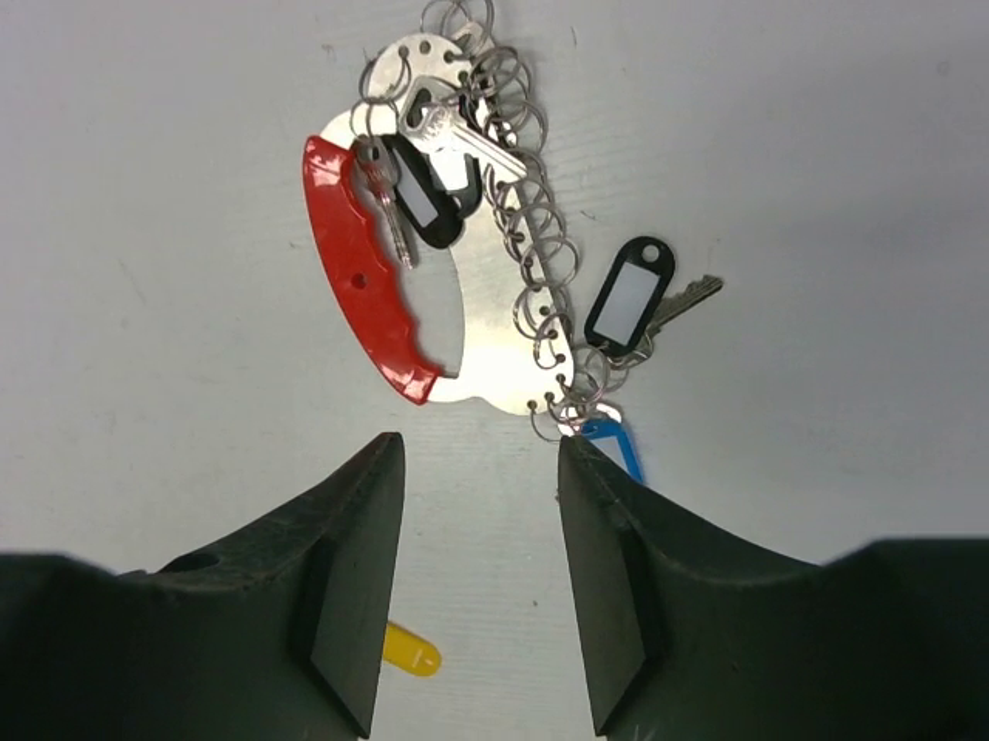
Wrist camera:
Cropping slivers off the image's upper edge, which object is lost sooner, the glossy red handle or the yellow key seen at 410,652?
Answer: The glossy red handle
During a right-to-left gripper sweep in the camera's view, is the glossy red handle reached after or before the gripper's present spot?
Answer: After
